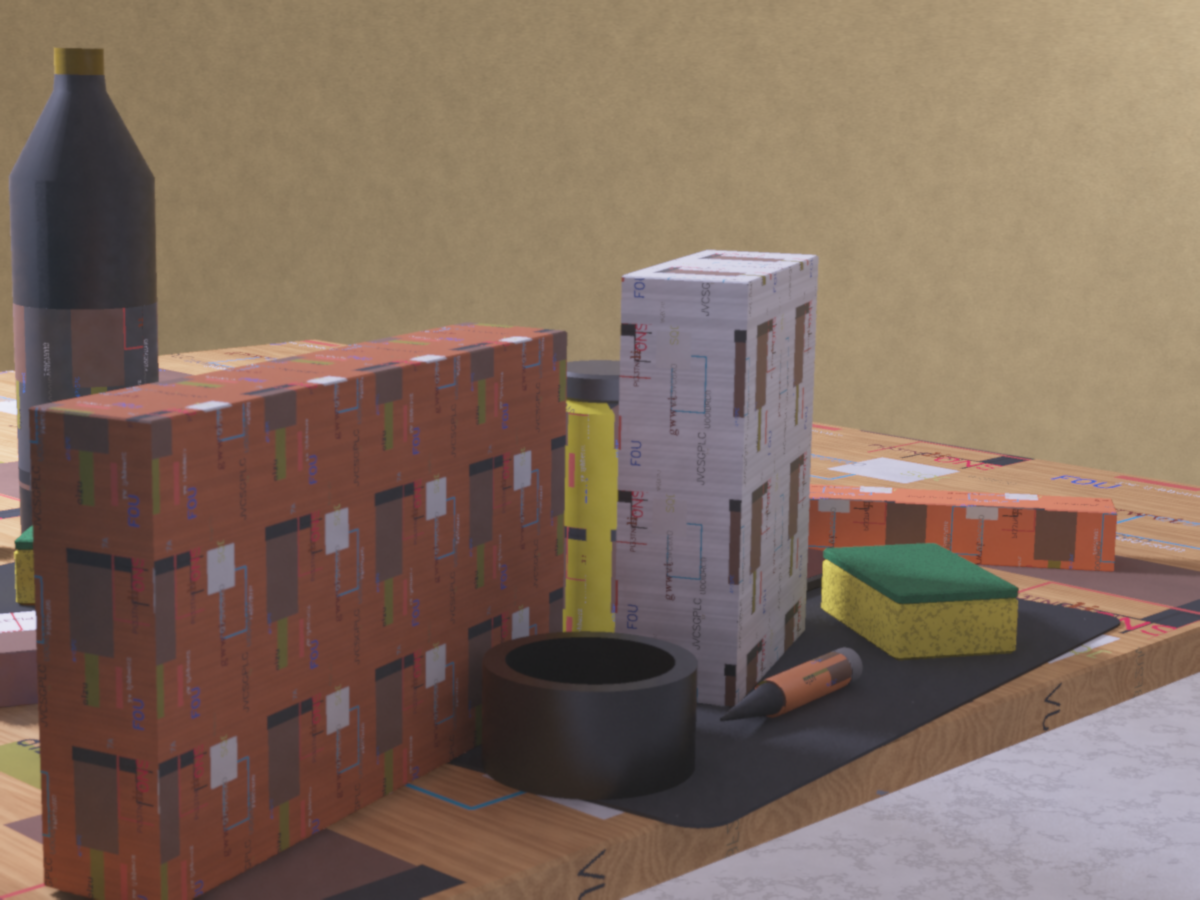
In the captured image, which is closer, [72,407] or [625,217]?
[72,407]

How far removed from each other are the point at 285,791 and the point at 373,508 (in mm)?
120

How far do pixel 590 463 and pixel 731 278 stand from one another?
0.145 metres

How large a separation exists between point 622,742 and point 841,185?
3981 millimetres

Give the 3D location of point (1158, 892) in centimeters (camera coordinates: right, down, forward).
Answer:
(71.2, 56.4, 269.4)

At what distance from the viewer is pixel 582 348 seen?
17.159 feet

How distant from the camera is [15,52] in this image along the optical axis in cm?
618.7

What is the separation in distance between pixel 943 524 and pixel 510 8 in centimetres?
404.7

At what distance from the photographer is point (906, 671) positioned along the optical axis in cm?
109.9

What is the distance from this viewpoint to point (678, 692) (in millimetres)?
911

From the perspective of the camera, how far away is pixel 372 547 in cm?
87.1

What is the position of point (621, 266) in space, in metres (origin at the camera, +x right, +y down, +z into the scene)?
(0.052, -0.446, 5.132)

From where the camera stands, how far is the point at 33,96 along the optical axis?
617.2cm

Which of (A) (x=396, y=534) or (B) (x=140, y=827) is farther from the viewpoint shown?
(A) (x=396, y=534)

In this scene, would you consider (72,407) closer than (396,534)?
Yes

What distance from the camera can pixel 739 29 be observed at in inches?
191.43

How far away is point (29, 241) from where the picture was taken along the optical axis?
128.1 centimetres
